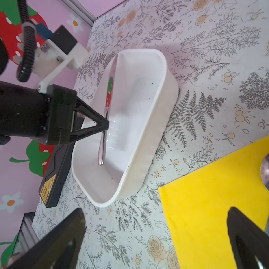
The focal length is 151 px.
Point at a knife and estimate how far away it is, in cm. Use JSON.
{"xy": [109, 92], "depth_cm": 29.3}
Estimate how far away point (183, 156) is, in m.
0.236
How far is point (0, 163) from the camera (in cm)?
46.5
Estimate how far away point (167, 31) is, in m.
0.324
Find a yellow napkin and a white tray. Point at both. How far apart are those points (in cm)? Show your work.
Yellow napkin: pixel (223, 209), depth ~ 18.7 cm
White tray: pixel (164, 111), depth ~ 23.9 cm
Gap across the image ~ 13.9 cm
Depth gap = 23.9 - 18.7 = 5.2 cm
Total distance = sqrt(gap across the image**2 + depth gap**2) = sqrt(13.9**2 + 5.2**2) = 14.8 cm
